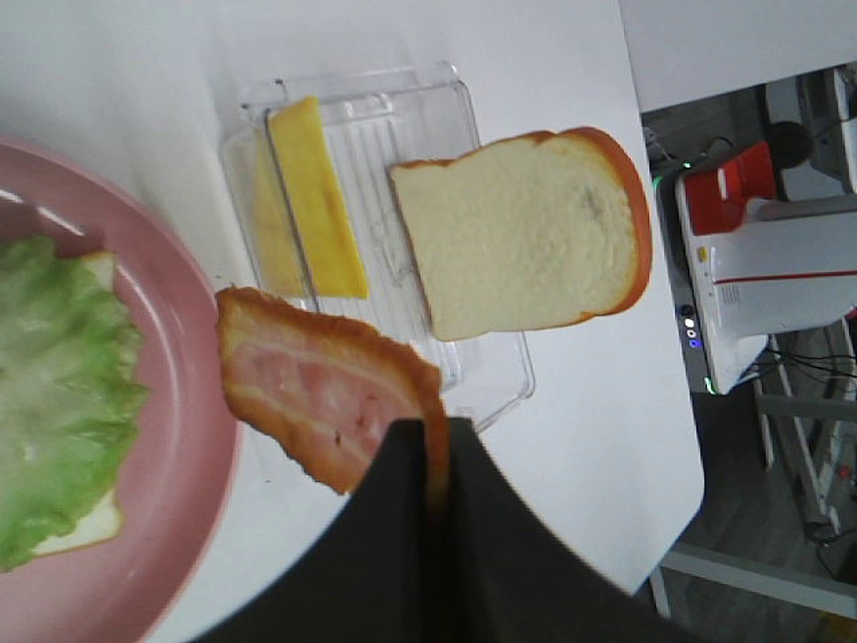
If a marble started at the pink plate seen at (109, 590) and rolled straight toward the right edge of the photo, would it cross the photo's centre line?
Yes.

If the pink plate seen at (109, 590) slid sideways at a constant speed, which way, right or left, would get it out of the photo sooner?
Left.

